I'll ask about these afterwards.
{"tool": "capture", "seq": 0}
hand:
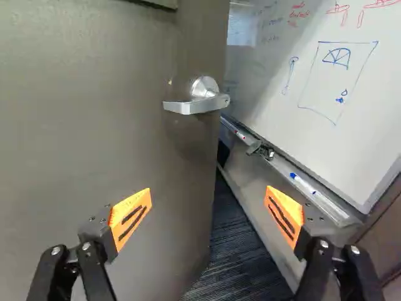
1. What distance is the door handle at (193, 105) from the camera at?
~280 mm
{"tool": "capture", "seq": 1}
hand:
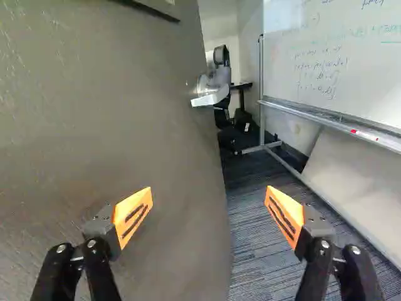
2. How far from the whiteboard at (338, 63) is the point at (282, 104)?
~535 mm
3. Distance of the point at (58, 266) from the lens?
~87 mm
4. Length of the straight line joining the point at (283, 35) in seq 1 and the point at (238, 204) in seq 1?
~1348 mm
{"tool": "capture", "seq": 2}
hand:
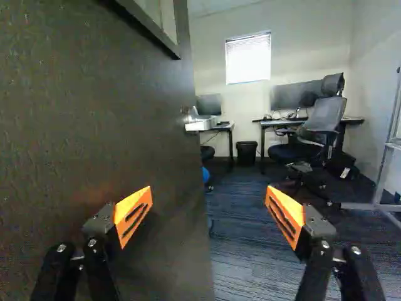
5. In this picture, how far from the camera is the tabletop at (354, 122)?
~1827 mm
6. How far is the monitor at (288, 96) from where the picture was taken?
~2286 mm
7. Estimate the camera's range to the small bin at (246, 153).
~2605 mm
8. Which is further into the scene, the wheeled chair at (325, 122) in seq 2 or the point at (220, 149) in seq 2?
the point at (220, 149) in seq 2
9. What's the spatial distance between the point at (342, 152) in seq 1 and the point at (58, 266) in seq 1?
~1359 mm
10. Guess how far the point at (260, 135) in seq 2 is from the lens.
~2699 mm
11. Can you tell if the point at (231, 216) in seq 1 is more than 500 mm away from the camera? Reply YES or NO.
YES
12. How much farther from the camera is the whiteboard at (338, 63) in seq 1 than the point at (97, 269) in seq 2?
666 mm
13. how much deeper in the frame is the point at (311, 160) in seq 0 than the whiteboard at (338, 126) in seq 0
~110 mm
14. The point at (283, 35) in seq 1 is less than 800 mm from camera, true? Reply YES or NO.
NO
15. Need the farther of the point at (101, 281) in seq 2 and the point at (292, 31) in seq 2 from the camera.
the point at (292, 31) in seq 2
